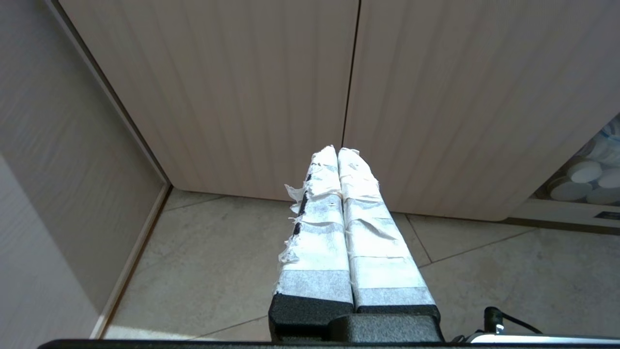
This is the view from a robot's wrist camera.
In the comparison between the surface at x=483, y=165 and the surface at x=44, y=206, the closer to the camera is the surface at x=44, y=206.
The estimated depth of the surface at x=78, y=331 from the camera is 0.62 m.
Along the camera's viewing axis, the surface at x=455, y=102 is 0.50 m out.
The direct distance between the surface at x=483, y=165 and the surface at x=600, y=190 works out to 0.36 m.
